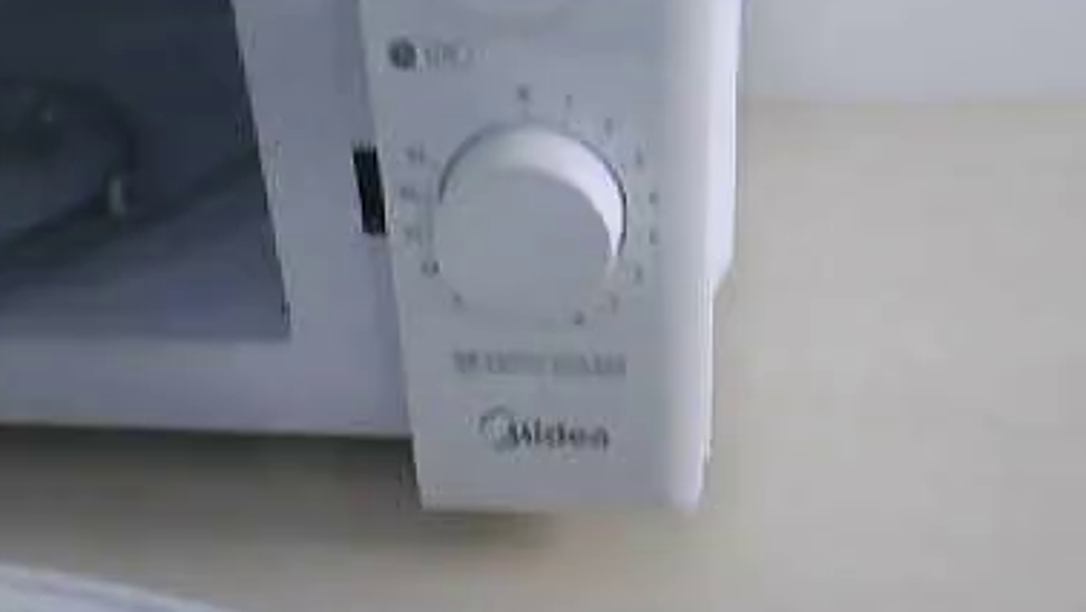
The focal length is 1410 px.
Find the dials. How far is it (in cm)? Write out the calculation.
Location: (527, 216)
Opposite edges: (497, 320), (560, 132)
Apparent size = sqrt((560 - 497)^2 + (320 - 132)^2) = 198 px
True size ≈ 5.0 cm
Depth = focal length * true size / apparent size = 1410 * 5.0 / 198 = 35.6 cm
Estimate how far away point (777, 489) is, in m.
0.43
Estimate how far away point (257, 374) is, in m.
0.43
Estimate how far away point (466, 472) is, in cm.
39.3
